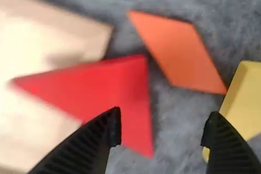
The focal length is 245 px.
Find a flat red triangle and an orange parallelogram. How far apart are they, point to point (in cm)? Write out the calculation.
Flat red triangle: at (98, 87), depth ≈ 13.9 cm
Orange parallelogram: at (179, 52), depth ≈ 14.2 cm
Offset across the image ≈ 5.1 cm
Depth offset = 14.2 − 13.9 = 0.3 cm
Distance = √(offset across the image² + depth offset²) = √(5.1² + 0.3²) = 5.1 cm
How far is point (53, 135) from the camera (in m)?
0.17
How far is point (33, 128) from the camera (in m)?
0.16
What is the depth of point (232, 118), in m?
0.15
